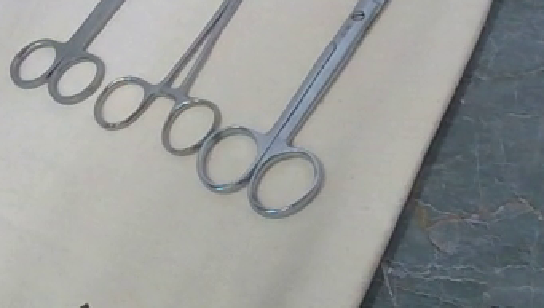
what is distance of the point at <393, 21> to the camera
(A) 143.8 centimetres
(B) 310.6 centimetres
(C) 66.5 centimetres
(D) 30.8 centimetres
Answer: (D)
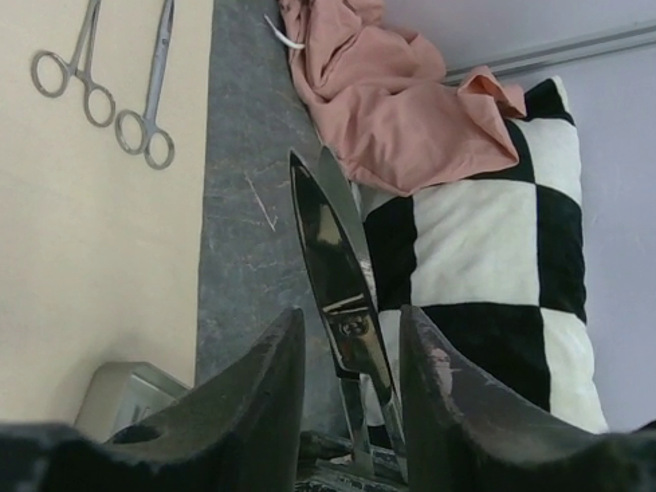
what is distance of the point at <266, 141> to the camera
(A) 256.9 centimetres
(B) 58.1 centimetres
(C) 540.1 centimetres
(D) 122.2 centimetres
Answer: (B)
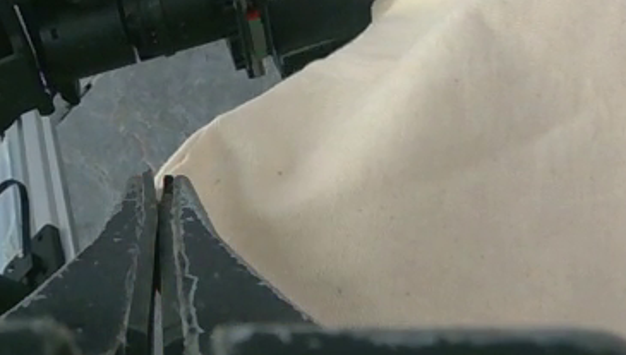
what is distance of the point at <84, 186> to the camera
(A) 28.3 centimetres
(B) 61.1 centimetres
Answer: (B)
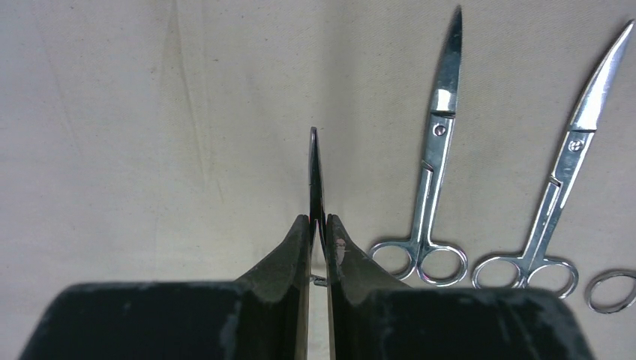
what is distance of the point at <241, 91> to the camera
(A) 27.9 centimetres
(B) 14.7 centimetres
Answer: (B)
